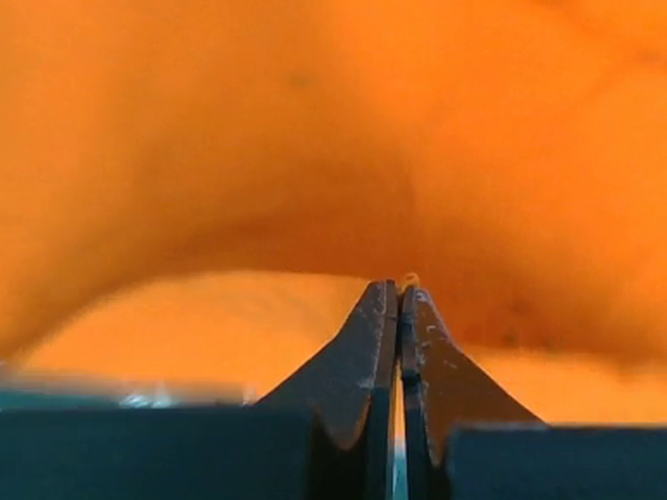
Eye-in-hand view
### how far is the spot at pixel <16, 85> from the spot at pixel <112, 195> in real life
0.055 m

### Estimate the camera's range to the spot at pixel <112, 195>.
0.284 m

### From the spot at pixel <145, 309>, how far is the spot at pixel <617, 216>?
0.203 m

### Which is at a greater distance from the camera, the spot at pixel <290, 399> or the spot at pixel <56, 199>?
the spot at pixel <56, 199>

